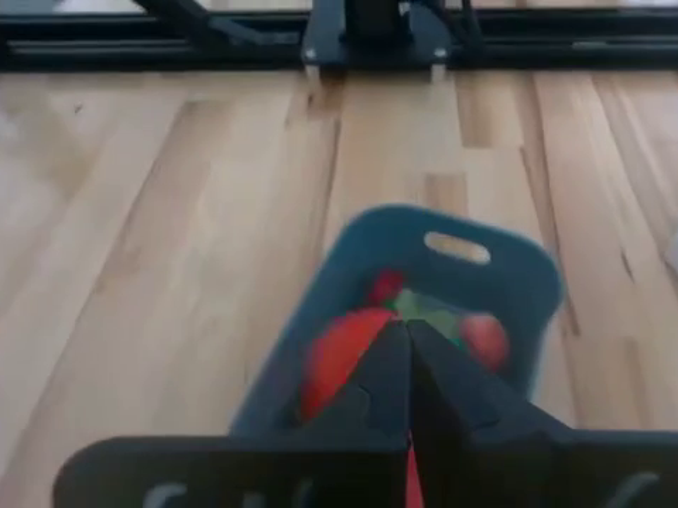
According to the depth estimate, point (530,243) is 8.0 inches from the camera.
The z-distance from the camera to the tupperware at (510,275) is 8.7 inches.
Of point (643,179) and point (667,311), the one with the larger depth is point (643,179).
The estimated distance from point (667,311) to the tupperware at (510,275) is 4.1 inches.
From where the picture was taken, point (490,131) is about 13.6 inches away.
